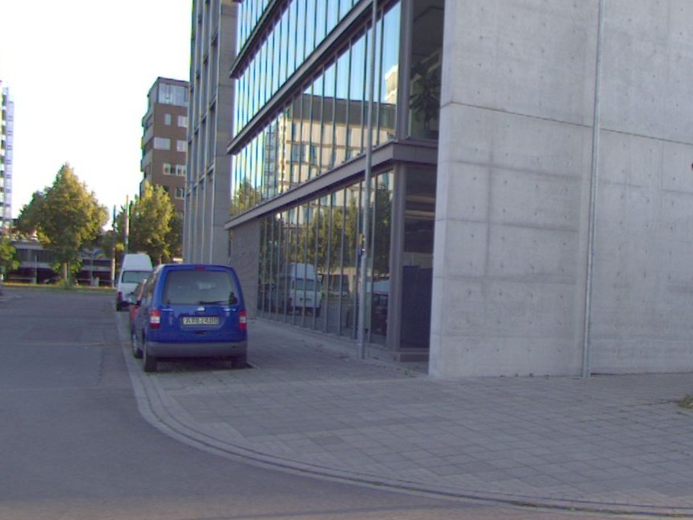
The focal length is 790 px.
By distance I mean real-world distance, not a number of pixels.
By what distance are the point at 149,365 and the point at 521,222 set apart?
6671mm

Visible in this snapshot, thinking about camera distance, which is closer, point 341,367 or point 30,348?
point 341,367

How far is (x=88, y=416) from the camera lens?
28.5 feet

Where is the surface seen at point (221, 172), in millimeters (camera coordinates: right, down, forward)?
(-6366, -4267, 41580)

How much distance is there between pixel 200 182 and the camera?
161ft

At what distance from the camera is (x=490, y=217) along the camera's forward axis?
12956mm

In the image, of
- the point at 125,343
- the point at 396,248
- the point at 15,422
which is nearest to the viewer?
the point at 15,422

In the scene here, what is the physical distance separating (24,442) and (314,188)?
15000mm

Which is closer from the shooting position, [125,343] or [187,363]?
[187,363]

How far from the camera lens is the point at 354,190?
59.5ft

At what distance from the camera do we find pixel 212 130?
41.5m

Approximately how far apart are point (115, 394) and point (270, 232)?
17.7m

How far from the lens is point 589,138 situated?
13349mm

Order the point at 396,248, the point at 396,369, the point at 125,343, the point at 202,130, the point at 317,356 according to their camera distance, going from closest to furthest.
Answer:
the point at 396,369 < the point at 317,356 < the point at 396,248 < the point at 125,343 < the point at 202,130

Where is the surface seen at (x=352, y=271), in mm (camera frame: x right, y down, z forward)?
(139, 266, 18007)

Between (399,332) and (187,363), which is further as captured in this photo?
(399,332)

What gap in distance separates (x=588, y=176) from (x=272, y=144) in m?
16.1

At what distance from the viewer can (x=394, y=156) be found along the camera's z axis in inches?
628

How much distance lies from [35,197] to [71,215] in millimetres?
4253

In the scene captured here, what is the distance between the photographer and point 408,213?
739 inches

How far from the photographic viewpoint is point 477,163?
42.2ft

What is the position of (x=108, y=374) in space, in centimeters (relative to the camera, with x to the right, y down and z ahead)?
(-360, 168, 1225)

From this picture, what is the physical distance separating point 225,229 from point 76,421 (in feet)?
97.1
